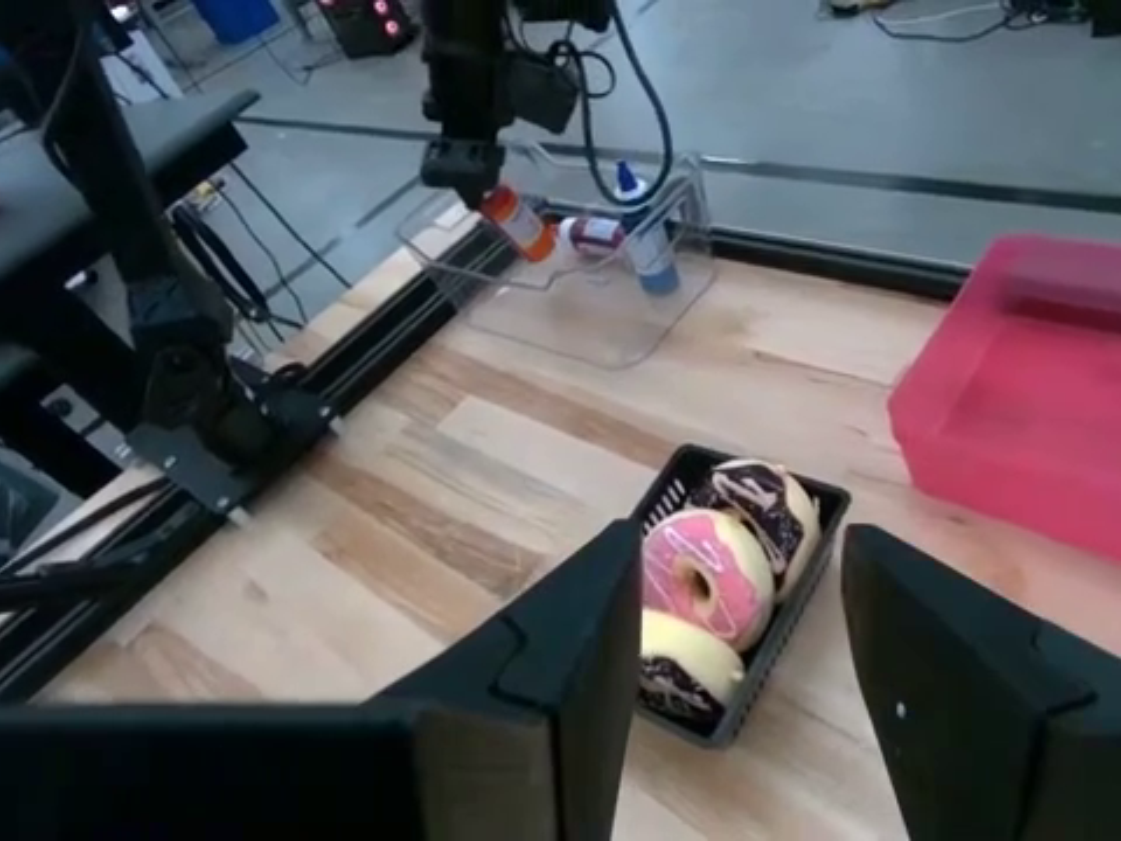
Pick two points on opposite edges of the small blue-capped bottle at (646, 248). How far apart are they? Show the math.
Actual size ≈ 11.6 cm
Edges: (619, 165), (662, 295)
Apparent size = √((662 - 619)² + (295 - 165)²) = 137 px
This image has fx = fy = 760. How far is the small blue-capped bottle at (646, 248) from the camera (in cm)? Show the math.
Distance = focal length × actual size / apparent size = 760 × 11.6 / 137 = 64.4 cm
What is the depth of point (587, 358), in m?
0.65
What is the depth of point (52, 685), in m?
0.56
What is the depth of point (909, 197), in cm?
226.0
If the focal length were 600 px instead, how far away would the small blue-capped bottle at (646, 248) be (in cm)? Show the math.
Distance = focal length × actual size / apparent size = 600 × 11.6 / 137 = 50.8 cm
